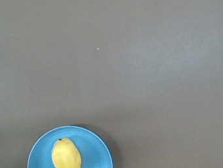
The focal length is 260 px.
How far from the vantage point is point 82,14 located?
608mm

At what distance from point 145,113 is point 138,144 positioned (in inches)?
3.00

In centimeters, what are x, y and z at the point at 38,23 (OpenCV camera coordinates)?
(-17.1, -14.2, 62.0)

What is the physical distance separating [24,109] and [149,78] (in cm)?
30.7

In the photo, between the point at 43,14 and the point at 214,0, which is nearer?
the point at 214,0

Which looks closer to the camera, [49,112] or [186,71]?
[186,71]

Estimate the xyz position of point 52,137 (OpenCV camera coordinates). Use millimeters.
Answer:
(-138, 125, 617)

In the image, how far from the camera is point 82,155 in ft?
2.016

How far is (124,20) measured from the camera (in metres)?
0.598

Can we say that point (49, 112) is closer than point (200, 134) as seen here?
No

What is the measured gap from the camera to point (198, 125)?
1.925 ft

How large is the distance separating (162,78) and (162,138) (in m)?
0.143

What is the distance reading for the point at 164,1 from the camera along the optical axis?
587 millimetres

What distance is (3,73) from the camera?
63.3 centimetres

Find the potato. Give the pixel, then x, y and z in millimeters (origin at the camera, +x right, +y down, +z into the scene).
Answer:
[66, 158], at (-97, 164, 574)

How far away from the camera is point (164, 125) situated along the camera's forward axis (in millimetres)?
595

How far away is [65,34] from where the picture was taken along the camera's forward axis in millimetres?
614

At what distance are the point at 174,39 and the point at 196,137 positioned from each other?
9.32 inches
